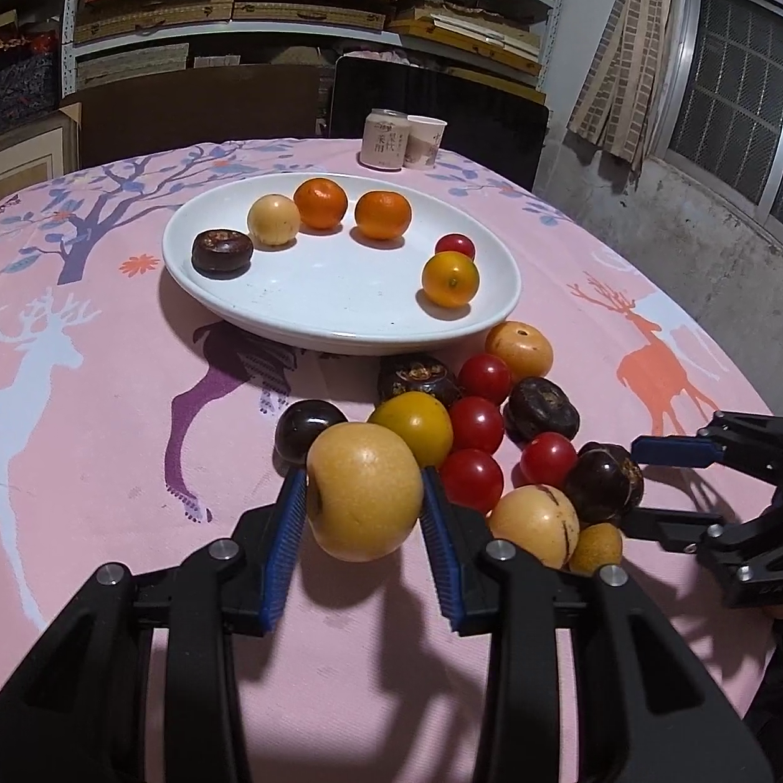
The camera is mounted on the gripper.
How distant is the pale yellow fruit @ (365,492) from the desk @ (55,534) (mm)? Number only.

135

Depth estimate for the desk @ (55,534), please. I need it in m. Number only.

0.114

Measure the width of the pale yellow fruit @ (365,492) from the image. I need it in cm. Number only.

3.4

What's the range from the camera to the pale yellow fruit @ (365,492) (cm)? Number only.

10.0

